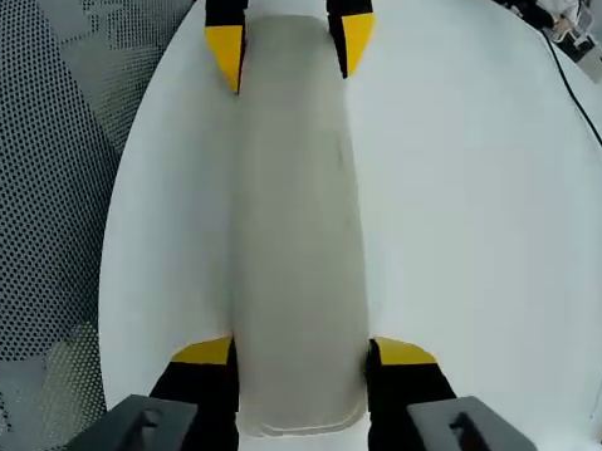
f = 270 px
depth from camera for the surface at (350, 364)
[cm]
Roughly 10 centimeters from the viewpoint.
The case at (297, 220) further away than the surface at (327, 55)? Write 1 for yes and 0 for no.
0
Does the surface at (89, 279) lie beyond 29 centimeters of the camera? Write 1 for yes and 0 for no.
0
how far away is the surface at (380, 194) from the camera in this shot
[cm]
Estimated at 15 centimeters.
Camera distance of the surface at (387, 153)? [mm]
The camera is 153 millimeters from the surface at (387, 153).
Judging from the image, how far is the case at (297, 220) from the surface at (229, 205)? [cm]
5 centimeters
